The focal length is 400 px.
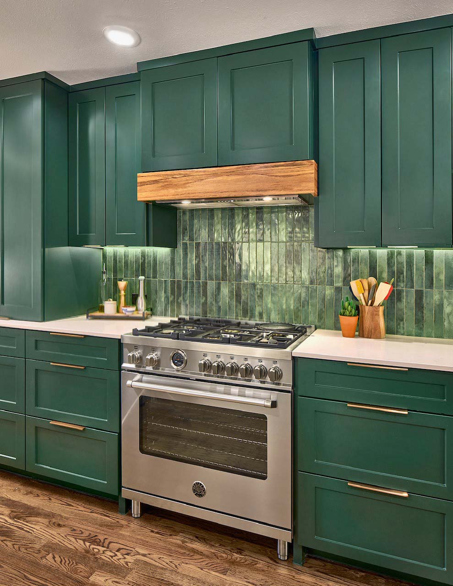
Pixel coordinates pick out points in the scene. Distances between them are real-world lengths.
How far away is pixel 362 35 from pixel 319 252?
46.5 inches

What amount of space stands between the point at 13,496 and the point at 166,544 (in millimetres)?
1109

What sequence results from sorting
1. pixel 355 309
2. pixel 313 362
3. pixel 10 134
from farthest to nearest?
1. pixel 10 134
2. pixel 355 309
3. pixel 313 362

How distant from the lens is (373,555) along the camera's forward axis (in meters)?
1.83

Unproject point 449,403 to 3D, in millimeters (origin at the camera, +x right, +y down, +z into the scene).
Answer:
(941, 468, 1695)

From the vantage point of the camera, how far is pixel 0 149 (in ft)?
9.35

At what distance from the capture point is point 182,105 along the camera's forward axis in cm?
239

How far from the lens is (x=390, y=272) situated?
2381mm

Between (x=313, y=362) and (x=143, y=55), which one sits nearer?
(x=313, y=362)

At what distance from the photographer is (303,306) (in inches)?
102

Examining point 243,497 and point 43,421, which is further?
point 43,421

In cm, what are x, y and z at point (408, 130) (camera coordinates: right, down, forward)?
(93, -83, 205)

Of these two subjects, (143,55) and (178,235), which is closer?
(143,55)

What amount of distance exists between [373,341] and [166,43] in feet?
6.62

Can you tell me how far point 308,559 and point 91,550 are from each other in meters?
1.10

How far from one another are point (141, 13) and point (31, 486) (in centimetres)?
286

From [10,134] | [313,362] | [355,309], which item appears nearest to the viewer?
[313,362]

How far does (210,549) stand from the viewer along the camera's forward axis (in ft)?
6.78

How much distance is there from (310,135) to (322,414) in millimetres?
1429

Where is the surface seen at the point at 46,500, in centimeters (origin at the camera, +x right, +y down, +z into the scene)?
(-111, 128, 248)

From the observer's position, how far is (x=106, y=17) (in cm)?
200

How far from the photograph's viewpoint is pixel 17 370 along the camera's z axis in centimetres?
263

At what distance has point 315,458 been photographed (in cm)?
193
